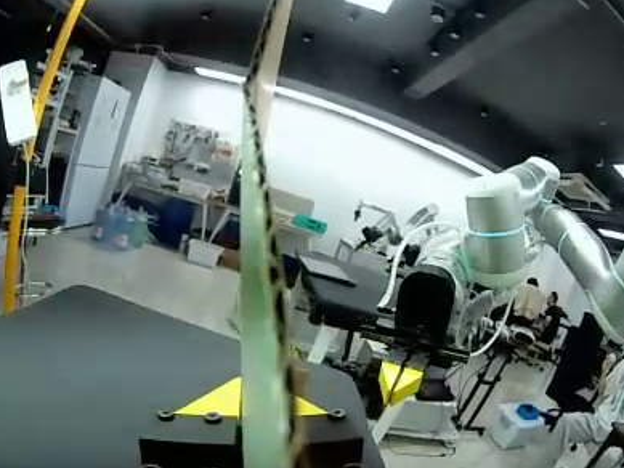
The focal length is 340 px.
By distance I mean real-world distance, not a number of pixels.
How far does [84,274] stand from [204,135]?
297.7cm

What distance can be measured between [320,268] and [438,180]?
4095mm

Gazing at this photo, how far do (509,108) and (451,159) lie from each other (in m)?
1.426

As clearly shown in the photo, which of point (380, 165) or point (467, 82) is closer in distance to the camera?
point (467, 82)

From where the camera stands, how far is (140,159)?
14.499 feet

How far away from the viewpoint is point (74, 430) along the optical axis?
10.83 inches

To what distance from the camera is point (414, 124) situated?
4.682m

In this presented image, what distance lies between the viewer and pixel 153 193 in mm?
4200

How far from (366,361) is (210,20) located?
444.8 cm

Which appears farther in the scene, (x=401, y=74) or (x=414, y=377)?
(x=401, y=74)

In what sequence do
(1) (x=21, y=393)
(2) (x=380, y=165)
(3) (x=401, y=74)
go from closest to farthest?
(1) (x=21, y=393), (3) (x=401, y=74), (2) (x=380, y=165)

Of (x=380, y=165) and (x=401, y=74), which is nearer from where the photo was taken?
(x=401, y=74)

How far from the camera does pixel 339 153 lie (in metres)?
4.903

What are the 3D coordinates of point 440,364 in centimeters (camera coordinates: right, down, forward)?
(15.3, 14.6, 35.2)

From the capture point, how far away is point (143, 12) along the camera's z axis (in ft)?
11.671

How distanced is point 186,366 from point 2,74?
3.136 feet

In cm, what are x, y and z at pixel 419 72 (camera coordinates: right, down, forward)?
(140.2, -199.7, 375.4)

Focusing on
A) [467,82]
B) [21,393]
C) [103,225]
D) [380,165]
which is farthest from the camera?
[380,165]

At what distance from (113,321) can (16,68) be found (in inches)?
31.61

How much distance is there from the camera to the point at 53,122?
256.6 cm

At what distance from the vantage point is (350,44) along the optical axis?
3945 millimetres

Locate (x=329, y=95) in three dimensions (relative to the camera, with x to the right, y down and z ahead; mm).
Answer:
(304, -1969, 4552)

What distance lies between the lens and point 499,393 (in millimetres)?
2936
